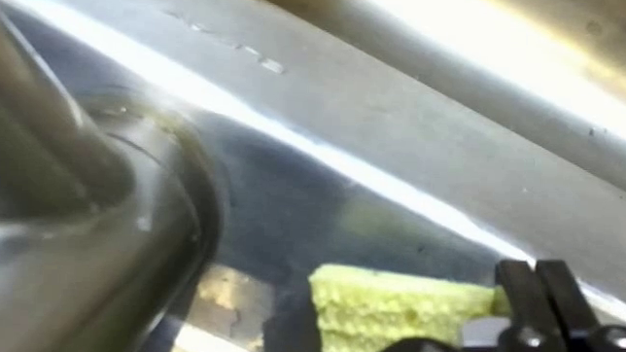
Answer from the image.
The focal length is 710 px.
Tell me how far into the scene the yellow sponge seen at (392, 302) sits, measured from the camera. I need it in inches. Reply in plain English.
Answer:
6.6 inches, roughly.
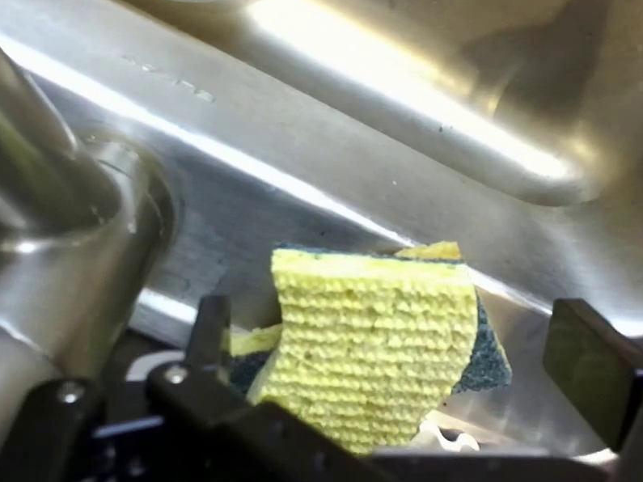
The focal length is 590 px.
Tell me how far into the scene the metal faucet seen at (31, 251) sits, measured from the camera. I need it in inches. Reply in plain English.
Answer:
6.0 inches, roughly.
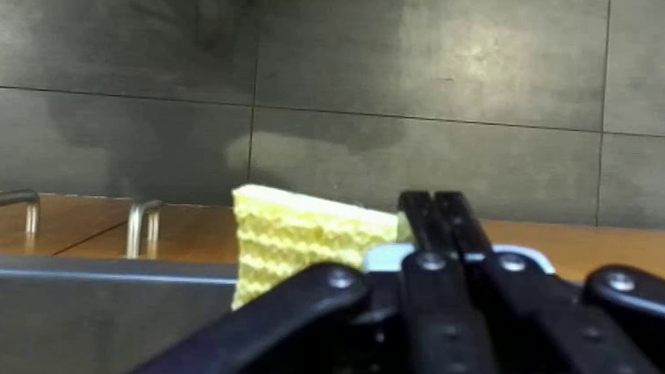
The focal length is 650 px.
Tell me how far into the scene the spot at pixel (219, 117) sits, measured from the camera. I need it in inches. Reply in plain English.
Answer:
42.5 inches, roughly.
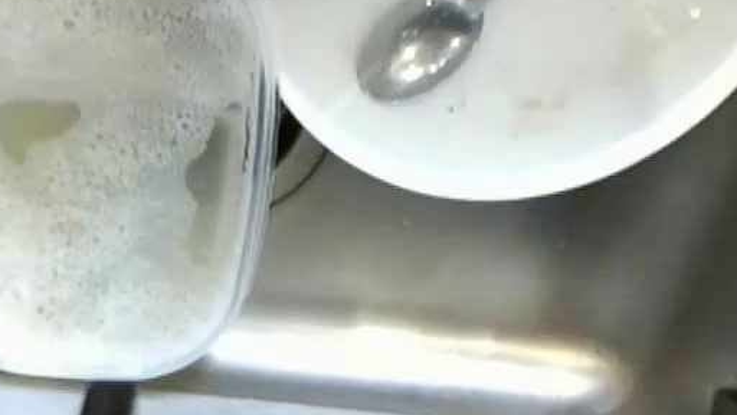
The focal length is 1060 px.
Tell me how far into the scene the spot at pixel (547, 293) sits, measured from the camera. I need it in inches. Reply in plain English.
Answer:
20.8 inches, roughly.
